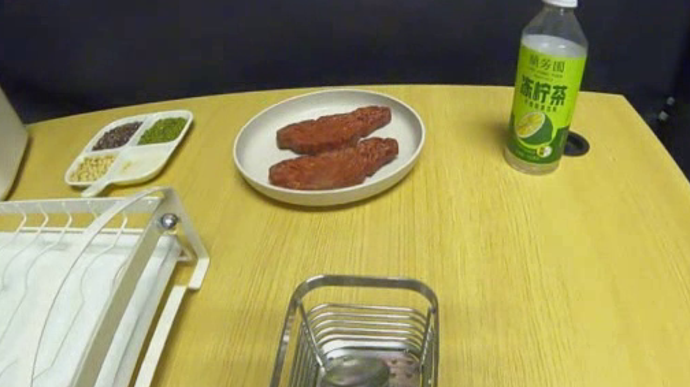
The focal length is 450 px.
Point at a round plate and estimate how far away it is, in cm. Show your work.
Position in the image: (260, 153)
Edges: (234, 147), (420, 147)
Apparent span = 420 - 234 = 186 px
Physical span ~ 19.5 cm
Depth = focal length * physical span / apparent span = 450 * 19.5 / 186 = 47.2 cm
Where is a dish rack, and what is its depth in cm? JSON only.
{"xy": [10, 324], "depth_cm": 31.3}
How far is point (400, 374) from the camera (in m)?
0.259
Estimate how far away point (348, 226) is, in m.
0.381
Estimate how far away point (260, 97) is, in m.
0.571
